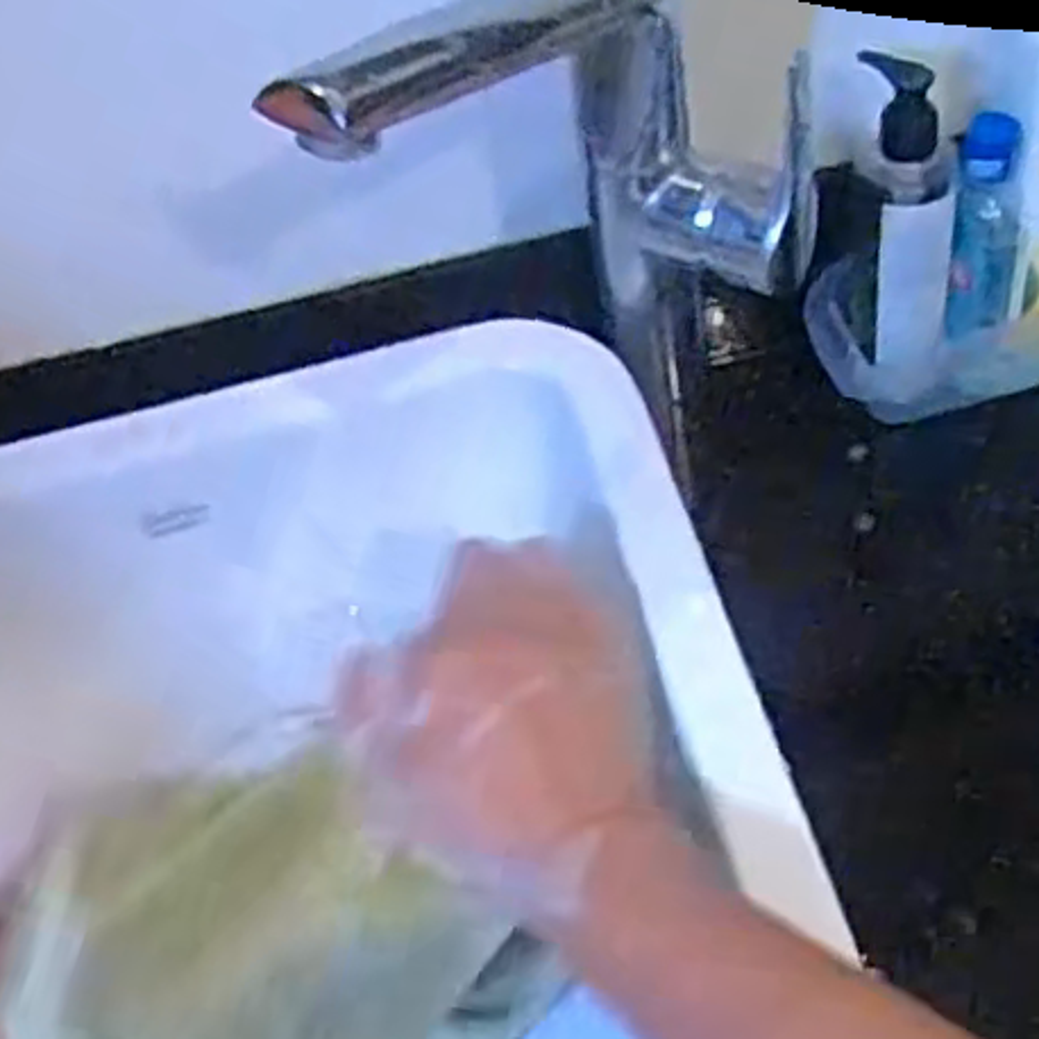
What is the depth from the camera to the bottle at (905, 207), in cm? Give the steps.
Opposite edges: (905, 57), (905, 365)
True span across the view ≈ 15.1 cm
Apparent span = 365 - 57 = 308 px
Focal length ≈ 1370 px
Distance = focal length × true span / apparent span = 1370 × 15.1 / 308 = 67.2 cm
